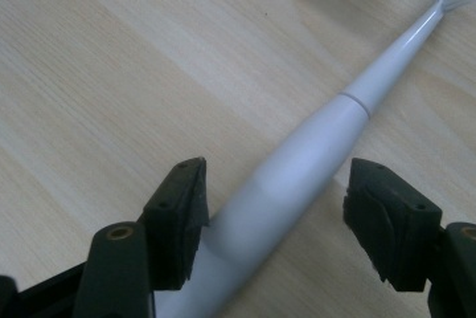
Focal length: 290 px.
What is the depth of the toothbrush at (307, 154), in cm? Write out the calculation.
Real span ≈ 2.3 cm
Edges: (288, 138), (331, 175)
Apparent span = √((331 - 288)² + (175 - 138)²) = 57 px
Depth = focal length × real span / apparent span = 290 × 2.3 / 57 = 11.7 cm
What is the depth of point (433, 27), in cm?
12.9
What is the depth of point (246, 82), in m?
0.132
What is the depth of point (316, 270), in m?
0.118
